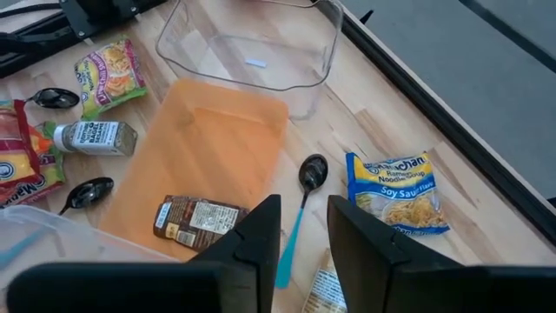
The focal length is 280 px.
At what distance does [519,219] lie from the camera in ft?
1.318

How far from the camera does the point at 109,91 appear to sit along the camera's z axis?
465 millimetres

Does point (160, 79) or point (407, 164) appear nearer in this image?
point (407, 164)

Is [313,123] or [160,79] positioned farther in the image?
[160,79]

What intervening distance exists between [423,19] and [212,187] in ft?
6.046

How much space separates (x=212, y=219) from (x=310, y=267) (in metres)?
0.154

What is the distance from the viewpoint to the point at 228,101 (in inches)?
17.75

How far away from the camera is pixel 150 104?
49.4 cm

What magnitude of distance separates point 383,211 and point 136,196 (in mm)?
343

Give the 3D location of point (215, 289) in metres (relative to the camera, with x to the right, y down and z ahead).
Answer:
(-0.008, 0.017, 0.036)

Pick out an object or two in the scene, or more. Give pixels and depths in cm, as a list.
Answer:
- spoon (306, 187): 41.6 cm
- blue soy noodle pack (398, 193): 37.8 cm

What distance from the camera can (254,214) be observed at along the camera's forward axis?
0.280 ft

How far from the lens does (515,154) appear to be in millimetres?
1360

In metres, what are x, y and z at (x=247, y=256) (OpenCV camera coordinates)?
(-0.007, 0.022, 0.061)

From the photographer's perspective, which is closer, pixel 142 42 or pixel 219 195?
pixel 219 195

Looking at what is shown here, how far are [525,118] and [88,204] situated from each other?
187.3 cm

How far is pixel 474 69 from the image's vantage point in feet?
5.113

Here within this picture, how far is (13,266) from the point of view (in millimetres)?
401
